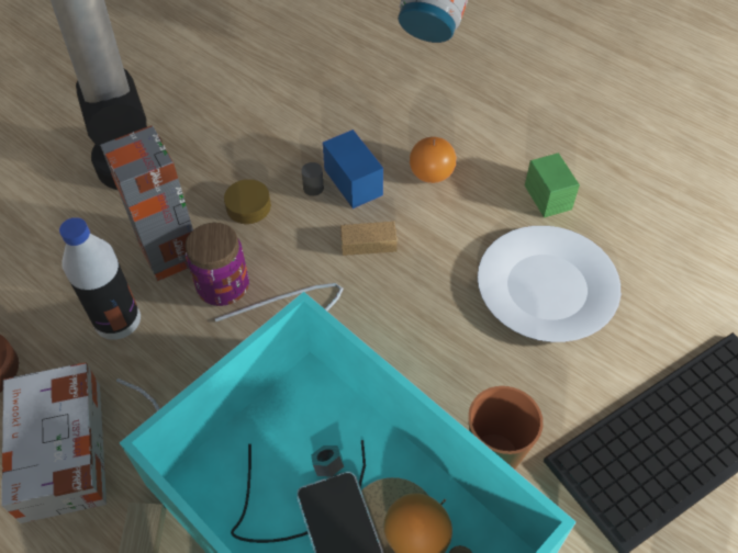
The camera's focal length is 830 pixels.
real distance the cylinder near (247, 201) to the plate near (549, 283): 43 centimetres.
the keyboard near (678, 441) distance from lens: 95 centimetres.
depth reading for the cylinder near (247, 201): 115 centimetres.
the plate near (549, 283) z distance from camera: 110 centimetres.
